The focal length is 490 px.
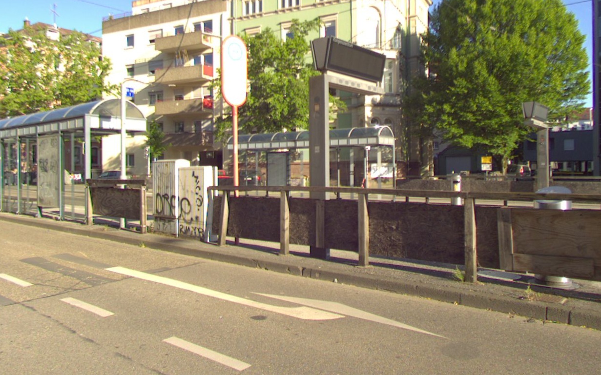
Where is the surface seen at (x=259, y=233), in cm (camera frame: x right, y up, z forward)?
(-66, -70, 781)

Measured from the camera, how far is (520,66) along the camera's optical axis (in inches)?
1090

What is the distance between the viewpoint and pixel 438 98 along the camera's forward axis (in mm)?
30097

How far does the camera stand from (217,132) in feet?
113

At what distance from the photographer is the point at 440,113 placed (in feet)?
113

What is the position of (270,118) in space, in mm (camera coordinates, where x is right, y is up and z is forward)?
(-2037, 4555, 32865)

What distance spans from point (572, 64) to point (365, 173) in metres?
18.8

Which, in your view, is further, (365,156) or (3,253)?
(365,156)

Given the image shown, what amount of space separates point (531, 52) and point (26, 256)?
2831 cm

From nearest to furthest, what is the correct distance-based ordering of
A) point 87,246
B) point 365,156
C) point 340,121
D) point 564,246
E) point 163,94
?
point 564,246, point 87,246, point 365,156, point 340,121, point 163,94

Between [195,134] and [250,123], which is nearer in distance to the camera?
[250,123]

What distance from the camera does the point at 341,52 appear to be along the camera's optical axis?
733 cm

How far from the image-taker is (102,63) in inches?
1773

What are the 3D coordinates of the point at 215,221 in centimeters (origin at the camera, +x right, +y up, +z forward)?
(-152, -58, 866)

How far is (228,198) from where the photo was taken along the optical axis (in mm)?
8322

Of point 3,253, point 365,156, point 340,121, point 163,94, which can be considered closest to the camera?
point 3,253

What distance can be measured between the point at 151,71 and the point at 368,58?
3989cm

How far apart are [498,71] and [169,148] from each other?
81.1 ft

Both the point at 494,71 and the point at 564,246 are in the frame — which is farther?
the point at 494,71

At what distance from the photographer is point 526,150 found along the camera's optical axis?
225 ft

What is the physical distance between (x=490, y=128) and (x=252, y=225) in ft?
101

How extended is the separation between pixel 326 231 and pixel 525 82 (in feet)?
84.3

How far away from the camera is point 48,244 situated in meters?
9.51
